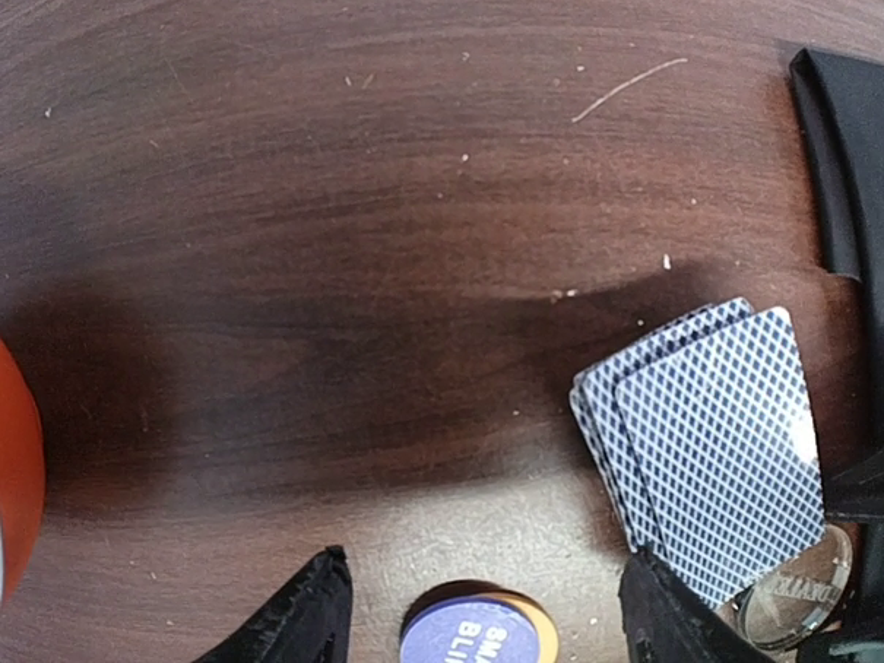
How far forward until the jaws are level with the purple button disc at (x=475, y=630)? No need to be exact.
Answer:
Still 2 cm.
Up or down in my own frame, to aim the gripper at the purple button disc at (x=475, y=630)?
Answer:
Shift down.
